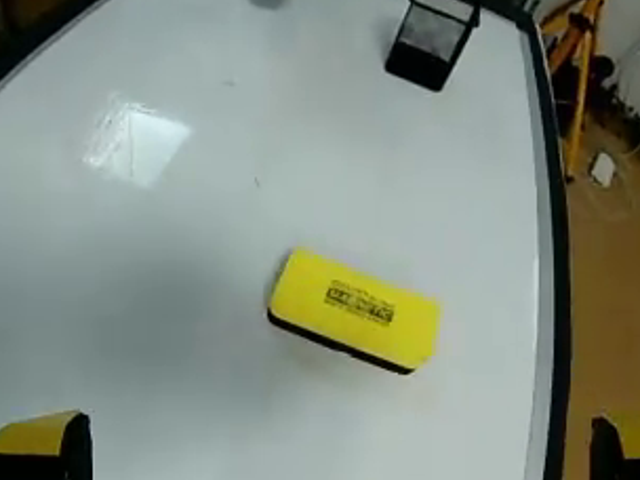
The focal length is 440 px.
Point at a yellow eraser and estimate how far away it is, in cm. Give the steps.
Pixel: (346, 310)
Edges: (276, 282), (434, 343)
Apparent span = sqrt((434 - 276)^2 + (343 - 282)^2) = 169 px
True span: about 11.1 cm
Depth = focal length * true span / apparent span = 440 * 11.1 / 169 = 28.9 cm
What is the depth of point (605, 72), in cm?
173.7
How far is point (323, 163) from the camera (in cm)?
38.3
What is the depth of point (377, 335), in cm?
27.9
